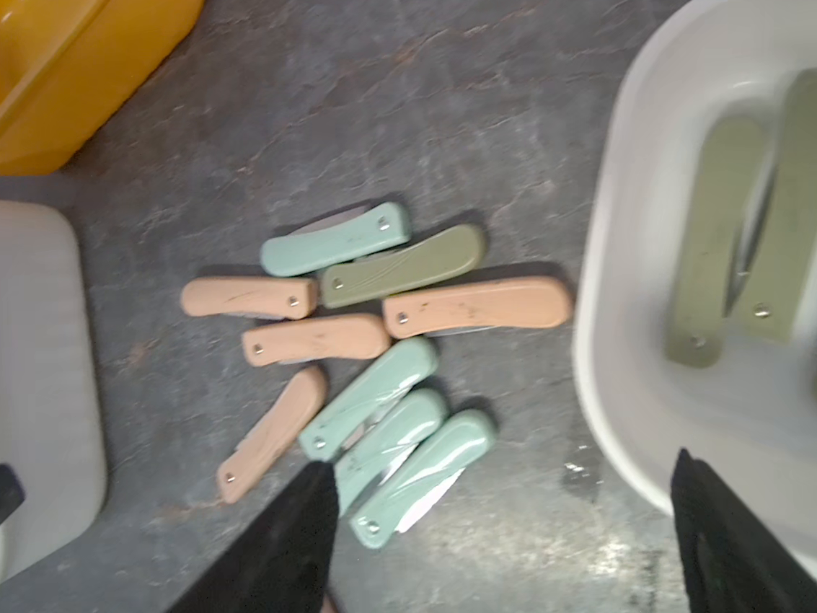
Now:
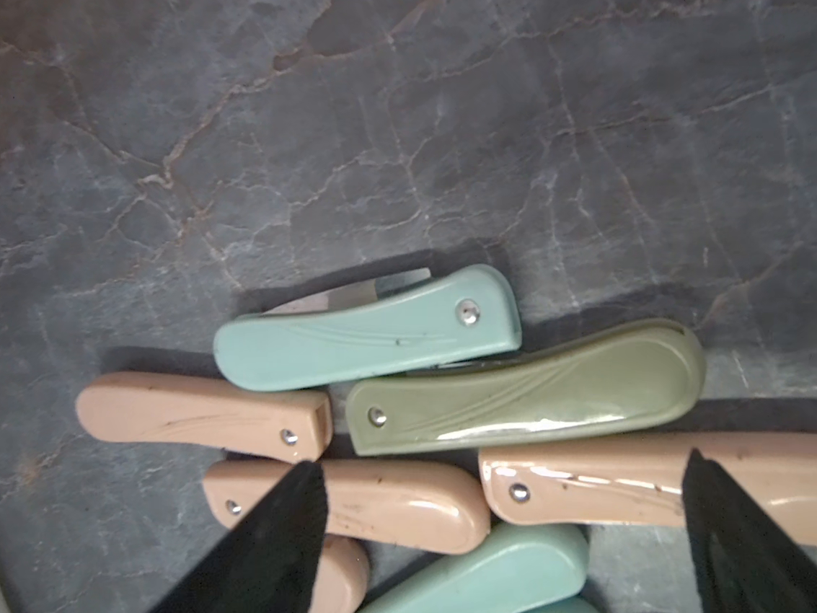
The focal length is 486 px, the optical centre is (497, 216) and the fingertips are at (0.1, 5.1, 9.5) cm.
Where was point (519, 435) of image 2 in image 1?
[402, 286]
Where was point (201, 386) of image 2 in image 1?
[251, 278]
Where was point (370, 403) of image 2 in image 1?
[334, 276]
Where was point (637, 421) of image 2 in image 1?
[453, 271]
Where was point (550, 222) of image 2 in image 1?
[425, 182]
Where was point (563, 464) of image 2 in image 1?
[421, 299]
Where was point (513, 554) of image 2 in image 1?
[397, 355]
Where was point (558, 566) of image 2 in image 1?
[418, 357]
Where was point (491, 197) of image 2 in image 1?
[400, 171]
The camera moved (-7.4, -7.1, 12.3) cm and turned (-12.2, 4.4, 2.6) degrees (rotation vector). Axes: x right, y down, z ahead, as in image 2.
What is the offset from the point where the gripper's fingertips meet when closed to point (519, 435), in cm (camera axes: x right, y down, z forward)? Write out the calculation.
Same point in image 1: (402, 286)
Lens distortion: small
Without the rotation = (402, 286) rotated by (12.2, -4.4, -2.6) degrees = (364, 187)
Disparity in y = 187 - 435 = -248 px
Pixels from centre = 187 - 216 = -29 px
Depth = (focal length * move down - pixels from centre * move ahead) / disparity = (486 * (-7.1) - (-29) * 12.3) / (-248) = (-3450.6 - (-356.7)) / (-248) = -3093.9 / (-248) = 12.5 cm
Right of the camera ≈ 0.6 cm
Down from the camera ≈ 5.2 cm
Offset = (right, down, depth) - fingertips = (0.6, 5.2, 12.5) - (0.1, 5.1, 9.5) = (0.5, 0.1, 3.0) cm
If I closed now, would that point be between the fingertips? no
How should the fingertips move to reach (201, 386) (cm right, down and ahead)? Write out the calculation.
Same point in image 1: (251, 278)
Lens distortion: small
Without the rotation = (251, 278) rotated by (12.2, -4.4, -2.6) degrees = (205, 187)
Disparity in y = 187 - 386 = -199 px
Pixels from centre = 187 - 216 = -29 px
Depth = (focal length * move down - pixels from centre * move ahead) / disparity = (486 * (-7.1) - (-29) * 12.3) / (-199) = (-3450.6 - (-356.7)) / (-199) = -3093.9 / (-199) = 15.5 cm
Right of the camera ≈ -9.5 cm
Down from the camera ≈ 5.1 cm
Offset = (right, down, depth) - fingertips = (-9.5, 5.1, 15.5) - (0.1, 5.1, 9.5) = (-9.6, 0.0, 6.0) cm
If I closed now, would that point be between the fingertips? no
